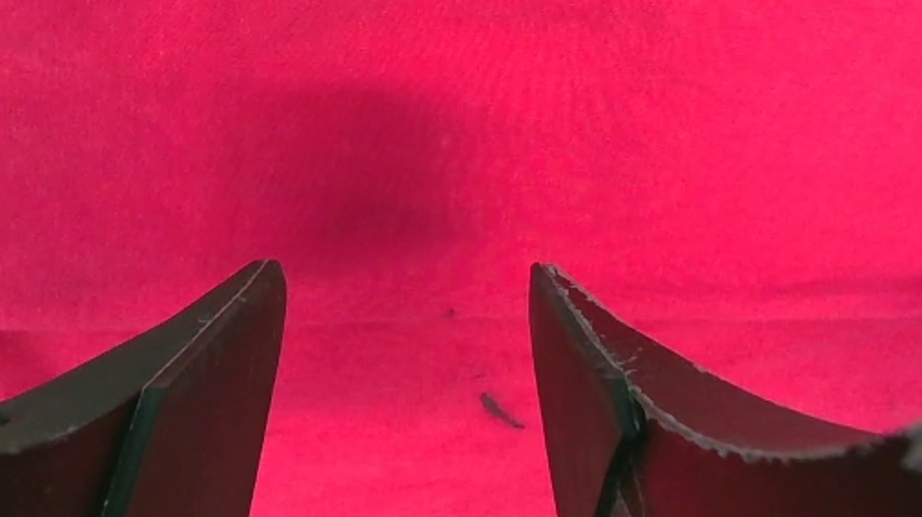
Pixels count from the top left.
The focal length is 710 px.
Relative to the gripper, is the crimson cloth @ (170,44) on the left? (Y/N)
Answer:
Y
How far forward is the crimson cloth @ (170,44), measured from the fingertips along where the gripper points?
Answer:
0.046m
